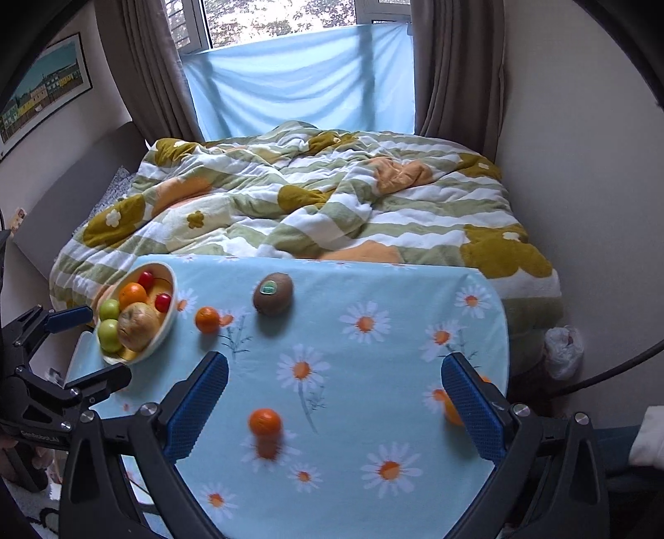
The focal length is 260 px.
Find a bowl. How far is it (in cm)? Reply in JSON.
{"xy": [164, 275], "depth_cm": 38.1}
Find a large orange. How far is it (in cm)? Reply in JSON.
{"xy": [206, 321], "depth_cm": 31.0}
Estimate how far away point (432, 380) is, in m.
0.26
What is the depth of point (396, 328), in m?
0.31
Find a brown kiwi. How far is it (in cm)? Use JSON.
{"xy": [273, 294], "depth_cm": 31.6}
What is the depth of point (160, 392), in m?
0.28
